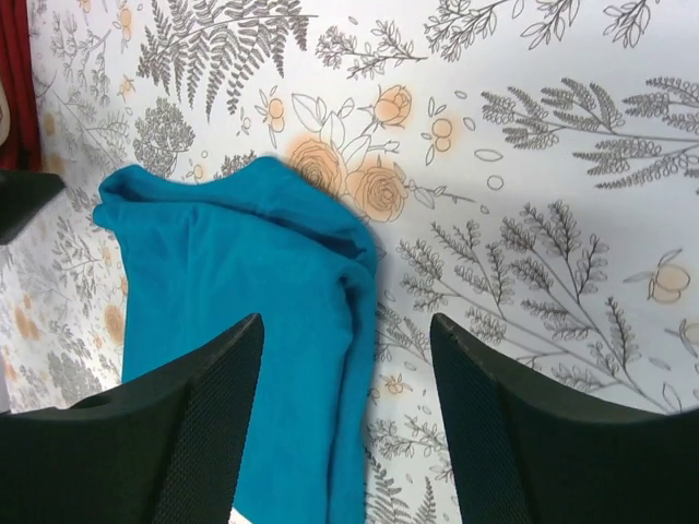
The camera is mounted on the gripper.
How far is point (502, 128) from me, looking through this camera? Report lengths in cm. About 16.5 centimetres
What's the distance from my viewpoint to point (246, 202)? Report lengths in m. About 0.248 metres
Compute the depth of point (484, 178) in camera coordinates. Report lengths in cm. About 17.4 centimetres
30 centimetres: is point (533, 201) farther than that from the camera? Nope
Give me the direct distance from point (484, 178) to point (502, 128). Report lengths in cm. About 2.0 centimetres
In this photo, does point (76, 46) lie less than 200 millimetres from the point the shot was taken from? Nope
